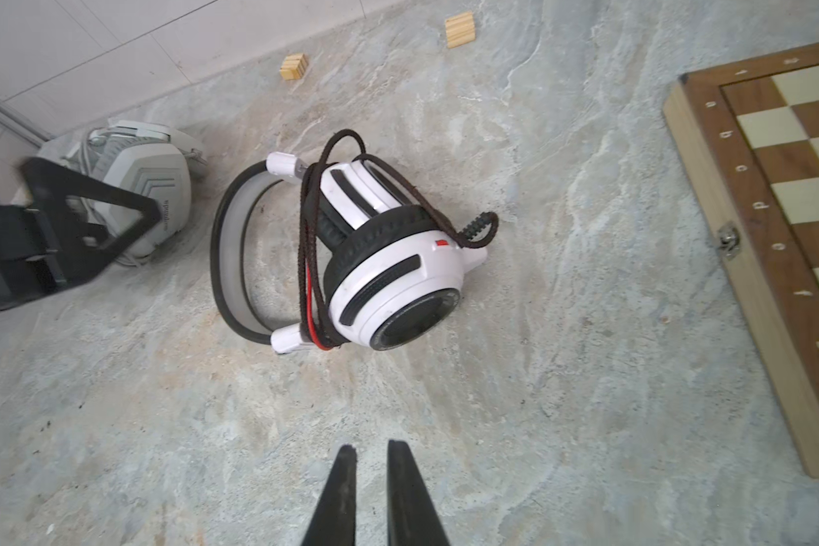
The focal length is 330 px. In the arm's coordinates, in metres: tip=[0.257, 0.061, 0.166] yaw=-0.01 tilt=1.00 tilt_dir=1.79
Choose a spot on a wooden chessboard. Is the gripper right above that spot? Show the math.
Wooden chessboard: pixel (765, 118)
Where the gripper would land: (447, 461)
Error right in the picture ~ 0.226 m
Error up in the picture ~ 0.179 m
Picture right, in the arm's axes = (cos(yaw), sin(yaw)) = (cos(-0.01), sin(-0.01)) = (1.000, -0.010)
Picture up, in the arm's axes = (-sin(yaw), cos(yaw)) = (0.010, 1.000)
Move = error right * picture right + error up * picture up = 0.226 * (1.000, -0.010) + 0.179 * (0.010, 1.000) = (0.228, 0.177) m
Goal = tip + move = (0.257, 0.061) + (0.228, 0.177) = (0.485, 0.238) m
Length of the move = sqrt(0.228**2 + 0.177**2) = 0.289 m
Lined up (within 0.02 m)? 0.289 >= 0.02, so no
